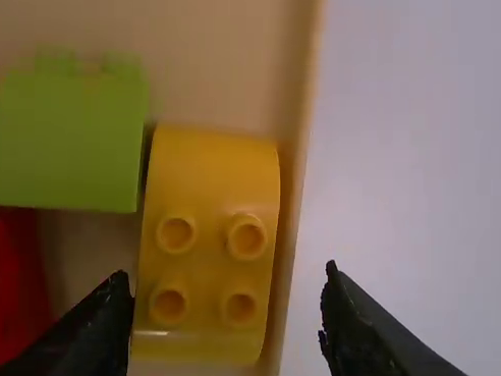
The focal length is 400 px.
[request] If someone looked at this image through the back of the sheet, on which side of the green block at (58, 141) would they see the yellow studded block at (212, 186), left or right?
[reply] left
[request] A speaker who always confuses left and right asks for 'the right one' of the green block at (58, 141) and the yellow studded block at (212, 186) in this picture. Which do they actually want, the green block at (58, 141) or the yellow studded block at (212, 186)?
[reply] the green block
